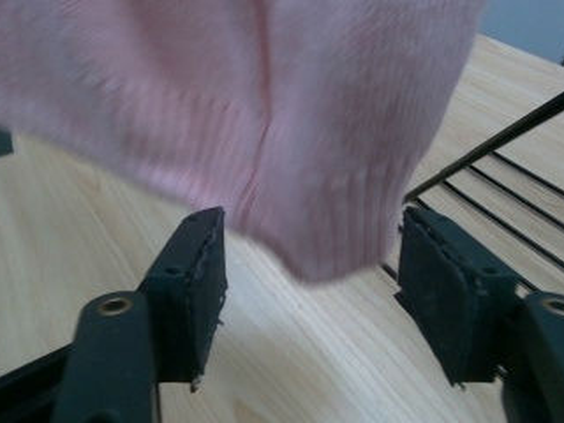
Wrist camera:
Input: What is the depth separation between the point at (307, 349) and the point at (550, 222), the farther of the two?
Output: 5.3 cm
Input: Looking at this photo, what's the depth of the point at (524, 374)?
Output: 6.6 cm
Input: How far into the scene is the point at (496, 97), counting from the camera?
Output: 38.3 cm
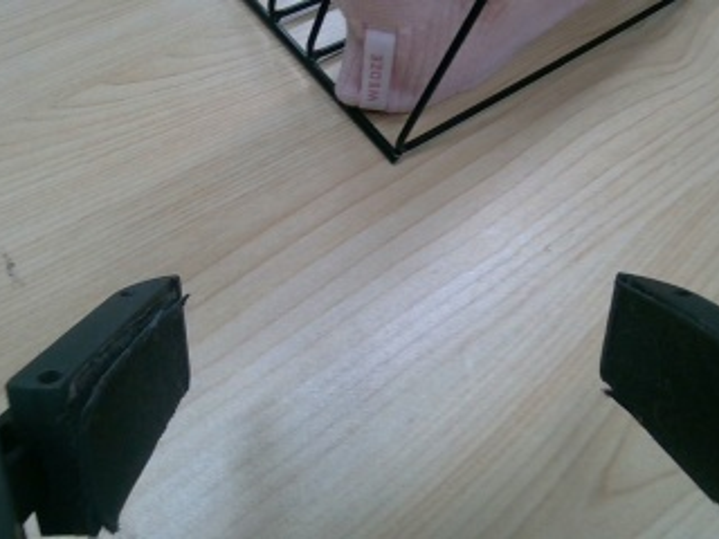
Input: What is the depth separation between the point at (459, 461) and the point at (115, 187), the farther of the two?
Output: 3.6 cm
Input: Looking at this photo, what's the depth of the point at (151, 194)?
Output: 18.1 cm
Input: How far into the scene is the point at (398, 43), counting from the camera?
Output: 16.7 cm
